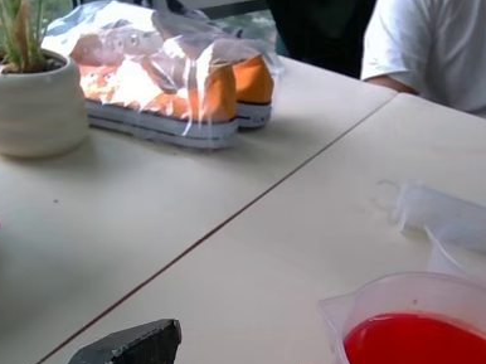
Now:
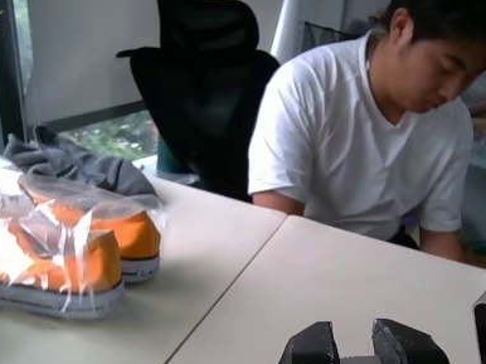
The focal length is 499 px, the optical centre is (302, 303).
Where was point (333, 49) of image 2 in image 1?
out of view
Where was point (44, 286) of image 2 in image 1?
[169, 113]
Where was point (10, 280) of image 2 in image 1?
[140, 107]
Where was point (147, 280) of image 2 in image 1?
[259, 127]
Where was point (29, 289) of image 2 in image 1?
[156, 115]
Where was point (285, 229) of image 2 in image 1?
[395, 103]
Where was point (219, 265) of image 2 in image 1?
[327, 124]
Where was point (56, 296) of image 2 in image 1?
[178, 123]
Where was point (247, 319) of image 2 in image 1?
[350, 167]
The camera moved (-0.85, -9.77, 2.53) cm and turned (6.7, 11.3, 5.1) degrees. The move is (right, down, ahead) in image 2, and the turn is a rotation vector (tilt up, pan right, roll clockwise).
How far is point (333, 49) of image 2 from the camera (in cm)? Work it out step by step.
In image 1: out of view, so can't triangulate
Depth by eye ≈ 90.7 cm
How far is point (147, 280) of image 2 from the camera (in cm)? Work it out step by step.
In image 1: (259, 127)
Lens distortion: small
With the camera's turn undone = (259, 127) rotated by (-6.7, -11.3, -5.1) degrees = (147, 194)
Disparity in y = 194 - 280 = -86 px
Pixels from centre = 194 - 303 = -109 px
Depth = (focal length * move down - pixels from centre * move ahead) / disparity = (499 * (-9.77) - (-109) * 2.53) / (-86) = (-4875.23 - (-275.77)) / (-86) = -4599.46 / (-86) = 53.5 cm
